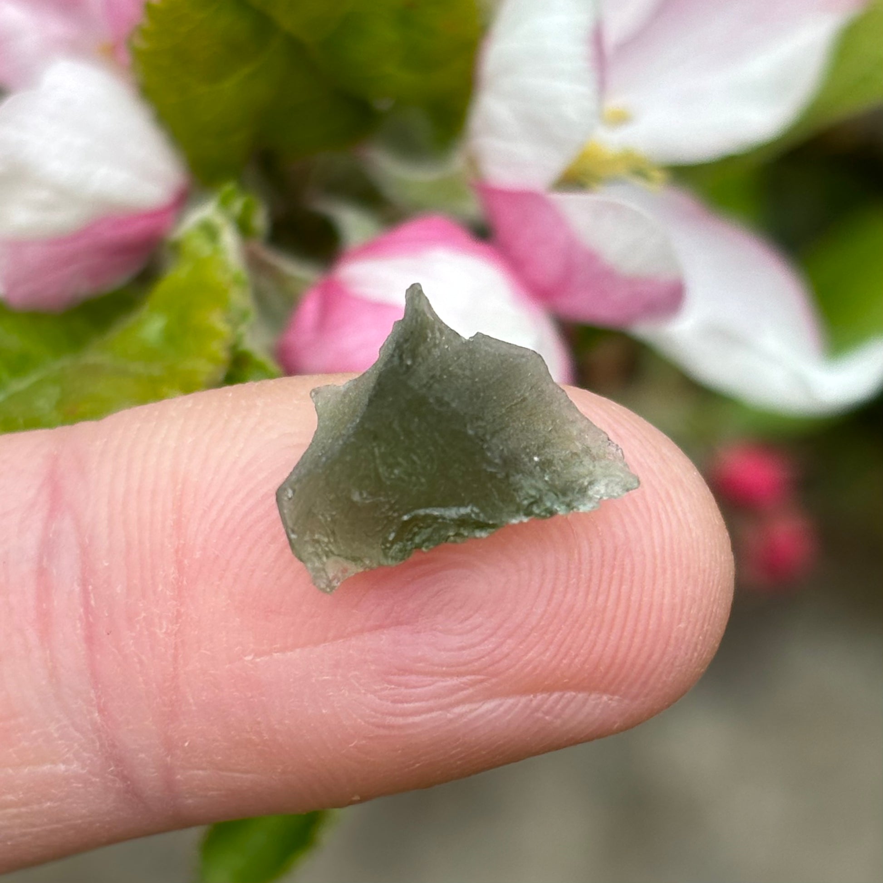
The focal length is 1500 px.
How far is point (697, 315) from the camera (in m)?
0.084
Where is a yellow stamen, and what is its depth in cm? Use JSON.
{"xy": [612, 168], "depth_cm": 8.4}
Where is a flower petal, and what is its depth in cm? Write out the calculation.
Pixel: (380, 301)
Opposite edges: (295, 311), (525, 293)
Span in the image = sqrt((525 - 295)^2 + (311 - 293)^2) = 231 px
Physical span: about 1.2 cm
Depth = focal length * physical span / span in the image = 1500 * 1.2 / 231 = 7.8 cm
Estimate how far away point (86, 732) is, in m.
0.074
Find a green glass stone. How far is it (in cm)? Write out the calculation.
Pixel: (438, 452)
Opposite edges: (277, 497), (578, 409)
Span in the image = sqrt((578 - 277)^2 + (497 - 409)^2) = 314 px
Physical span: about 1.4 cm
Depth = focal length * physical span / span in the image = 1500 * 1.4 / 314 = 6.7 cm
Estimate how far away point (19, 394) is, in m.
0.077
